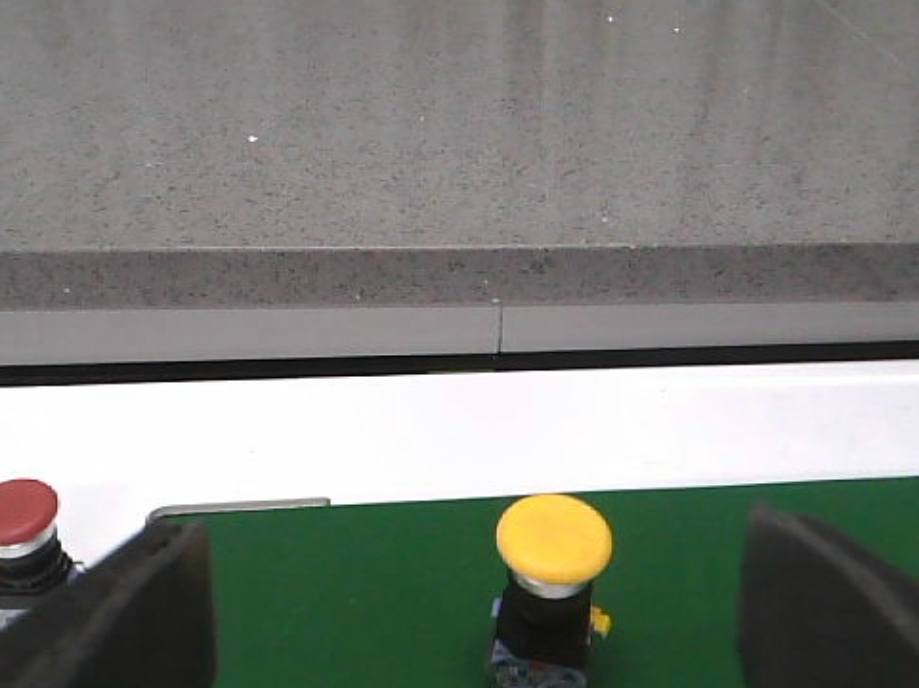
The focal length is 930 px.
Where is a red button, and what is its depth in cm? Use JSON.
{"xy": [10, 511], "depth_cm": 40.2}
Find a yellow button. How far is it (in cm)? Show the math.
Pixel: (555, 539)
Edge pixels: (497, 539), (610, 539)
Span in the image = 610 - 497 = 113 px
Actual span: about 3.8 cm
Depth = focal length * actual span / span in the image = 930 * 3.8 / 113 = 31.3 cm
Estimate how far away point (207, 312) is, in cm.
56.6
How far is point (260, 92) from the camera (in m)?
0.72
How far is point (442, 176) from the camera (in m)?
0.61
